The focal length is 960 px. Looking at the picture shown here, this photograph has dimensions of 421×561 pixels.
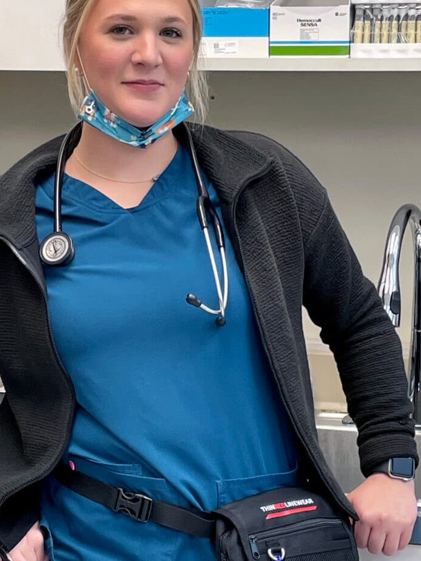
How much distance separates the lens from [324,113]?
197 centimetres

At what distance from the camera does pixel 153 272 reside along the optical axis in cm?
110

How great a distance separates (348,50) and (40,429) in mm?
877

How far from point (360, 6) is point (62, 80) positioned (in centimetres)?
69

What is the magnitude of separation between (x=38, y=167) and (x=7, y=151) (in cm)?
98

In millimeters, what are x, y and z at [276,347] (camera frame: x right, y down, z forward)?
(75, 77, 1099)

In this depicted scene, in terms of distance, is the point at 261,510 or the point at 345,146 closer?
the point at 261,510

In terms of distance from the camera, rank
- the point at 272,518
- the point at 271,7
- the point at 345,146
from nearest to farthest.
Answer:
the point at 272,518, the point at 271,7, the point at 345,146

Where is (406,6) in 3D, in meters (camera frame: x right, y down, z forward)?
(0.33, -0.46, 1.65)

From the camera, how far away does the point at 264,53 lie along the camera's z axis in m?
1.67

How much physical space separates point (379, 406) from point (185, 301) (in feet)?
1.04

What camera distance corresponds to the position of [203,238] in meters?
1.13

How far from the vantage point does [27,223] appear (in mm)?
1128

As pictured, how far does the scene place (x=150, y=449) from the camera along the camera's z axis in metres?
1.08

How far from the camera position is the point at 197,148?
1.21 m

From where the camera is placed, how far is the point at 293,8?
1.65m

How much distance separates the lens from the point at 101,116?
1.16 m

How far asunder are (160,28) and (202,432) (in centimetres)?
47

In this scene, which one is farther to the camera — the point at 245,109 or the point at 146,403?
the point at 245,109

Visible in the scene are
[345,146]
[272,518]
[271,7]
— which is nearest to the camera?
[272,518]

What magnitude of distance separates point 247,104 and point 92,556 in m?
1.14

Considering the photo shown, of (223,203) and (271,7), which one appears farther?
(271,7)

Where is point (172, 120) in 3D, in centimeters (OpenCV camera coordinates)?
(-5, -19, 118)
